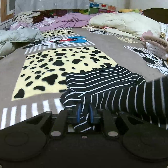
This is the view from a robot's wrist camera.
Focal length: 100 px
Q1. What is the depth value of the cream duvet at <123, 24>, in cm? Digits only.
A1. 71.0

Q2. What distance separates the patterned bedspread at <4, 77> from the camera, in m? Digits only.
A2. 0.226

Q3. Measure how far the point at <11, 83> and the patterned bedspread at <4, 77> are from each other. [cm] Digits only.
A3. 6.1

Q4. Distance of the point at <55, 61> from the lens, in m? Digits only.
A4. 0.298

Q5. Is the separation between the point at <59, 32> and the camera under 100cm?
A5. yes

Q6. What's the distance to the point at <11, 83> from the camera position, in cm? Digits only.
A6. 20.7

